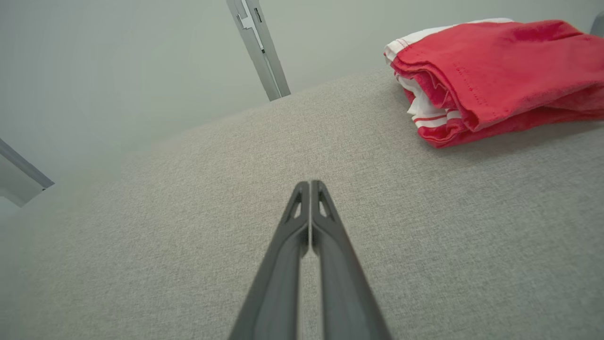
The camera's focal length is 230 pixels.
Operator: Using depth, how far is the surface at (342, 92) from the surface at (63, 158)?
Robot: 1087 mm.
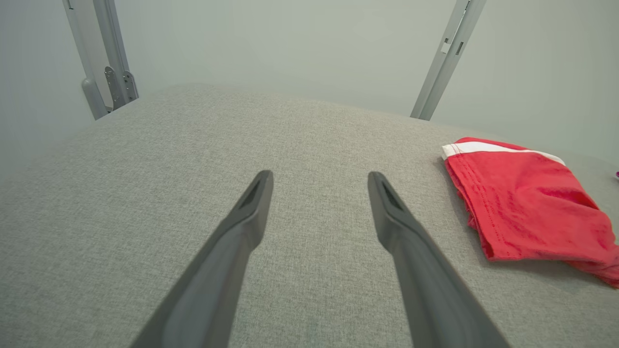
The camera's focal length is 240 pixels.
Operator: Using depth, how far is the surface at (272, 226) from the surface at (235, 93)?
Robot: 310 mm.
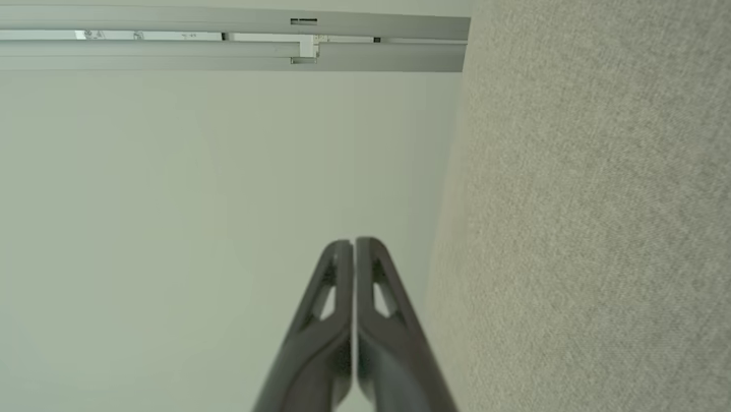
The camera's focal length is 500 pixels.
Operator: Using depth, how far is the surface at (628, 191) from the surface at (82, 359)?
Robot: 994 mm.
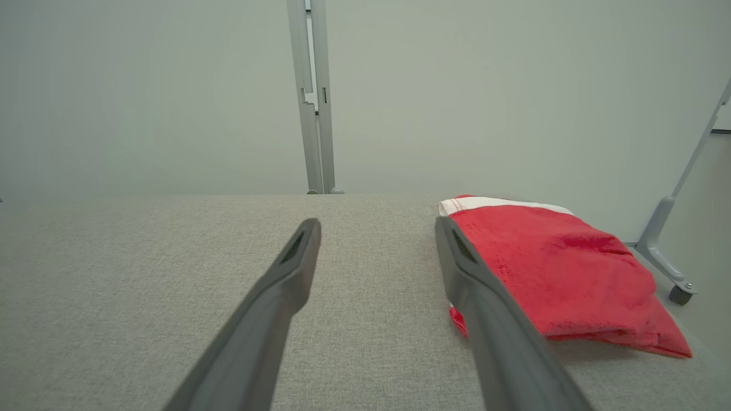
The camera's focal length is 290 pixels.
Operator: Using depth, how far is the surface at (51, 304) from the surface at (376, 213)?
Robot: 362 mm.
